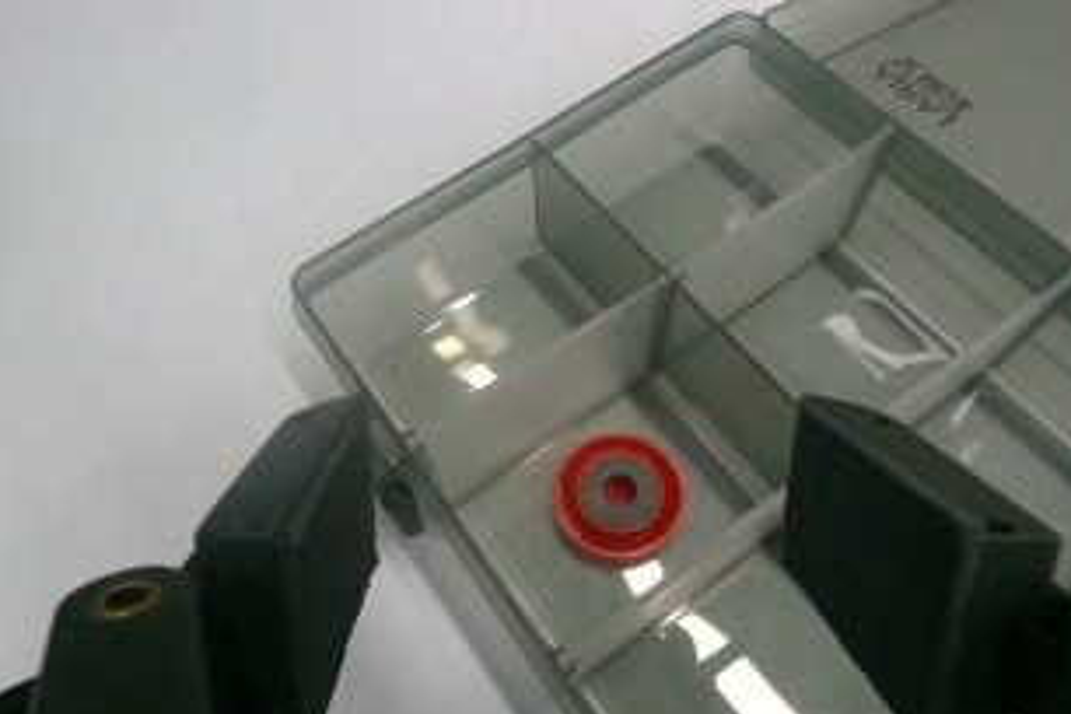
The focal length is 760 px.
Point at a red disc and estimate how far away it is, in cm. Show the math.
Position in the image: (617, 491)
Edge pixels: (554, 497), (680, 497)
Span in pixels = 680 - 554 = 126 px
Real span ~ 2.8 cm
Distance = focal length * real span / span in pixels = 760 * 2.8 / 126 = 16.9 cm
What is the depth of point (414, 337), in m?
0.198
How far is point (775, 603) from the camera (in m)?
0.164
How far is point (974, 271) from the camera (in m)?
0.194
